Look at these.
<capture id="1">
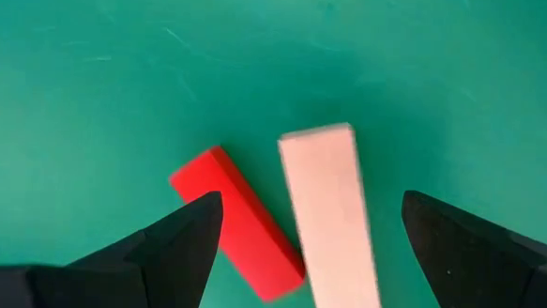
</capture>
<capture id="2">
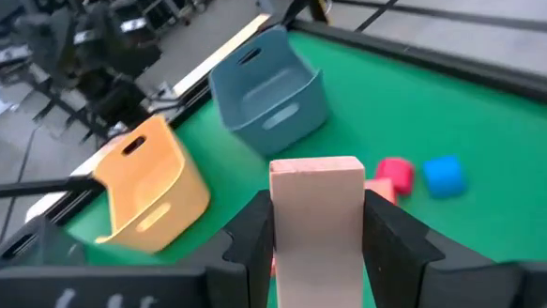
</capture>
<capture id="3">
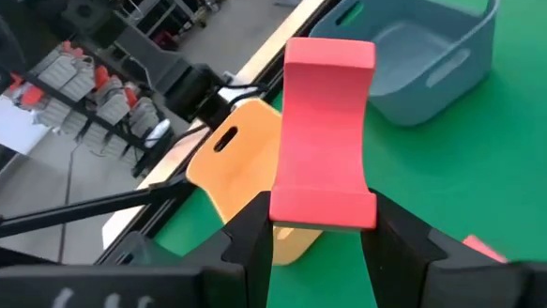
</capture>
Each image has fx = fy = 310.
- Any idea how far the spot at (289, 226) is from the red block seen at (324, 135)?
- 3.4 centimeters
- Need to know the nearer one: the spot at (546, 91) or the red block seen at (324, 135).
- the red block seen at (324, 135)
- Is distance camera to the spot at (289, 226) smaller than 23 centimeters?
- yes
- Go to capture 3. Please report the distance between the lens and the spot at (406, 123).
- 31.9 centimeters
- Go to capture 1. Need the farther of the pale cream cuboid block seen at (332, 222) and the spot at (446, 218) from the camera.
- the pale cream cuboid block seen at (332, 222)
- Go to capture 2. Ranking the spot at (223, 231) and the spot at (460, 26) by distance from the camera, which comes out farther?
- the spot at (460, 26)
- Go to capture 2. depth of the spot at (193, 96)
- 61.8 centimeters
